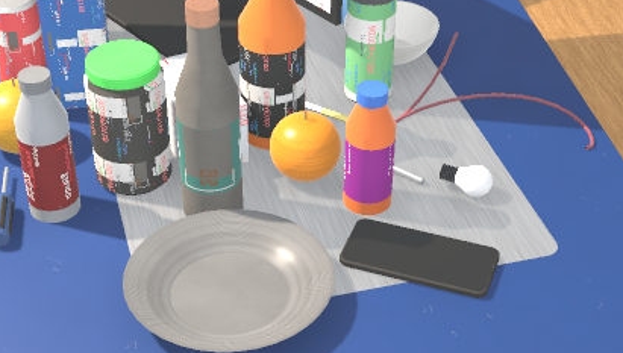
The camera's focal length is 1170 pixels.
- How far is the spot at x=138, y=167 from me, looking through this camera (cm)? Round it. Reply in plain English.
- In this image, the depth of the spot at x=138, y=167 is roughly 116 centimeters.
- Roughly how far is the can at x=15, y=31 from the bottle at x=272, y=53 in the actual scene (cm)? Round it. Reply in plain English.
- The can at x=15, y=31 and the bottle at x=272, y=53 are 28 centimeters apart.
- need distance the spot at x=87, y=90 to the spot at x=138, y=167
Use cm. Round it. Reply in plain English.
- Between the spot at x=87, y=90 and the spot at x=138, y=167, the distance is 9 centimeters.
- Depth reading at the spot at x=240, y=299 (cm)? Round it. Reply in plain English.
- Relative to the camera, the spot at x=240, y=299 sits at a depth of 106 centimeters.
- What is the distance between the camera and the bottle at x=272, y=53 (cm)? Round it. Reply in plain English.
- The distance between the camera and the bottle at x=272, y=53 comes out to 118 centimeters.
- For the spot at x=172, y=40 and the spot at x=87, y=90, whose distance to the camera is larger? Reply in plain English.
- Looking at the spot at x=172, y=40 and the spot at x=87, y=90, the one further back is the spot at x=172, y=40.
- Work out which of the spot at x=402, y=99 and the spot at x=150, y=124 is closer to the camera. Reply in plain English.
- Between the spot at x=402, y=99 and the spot at x=150, y=124, the one more in the foreground is the spot at x=150, y=124.
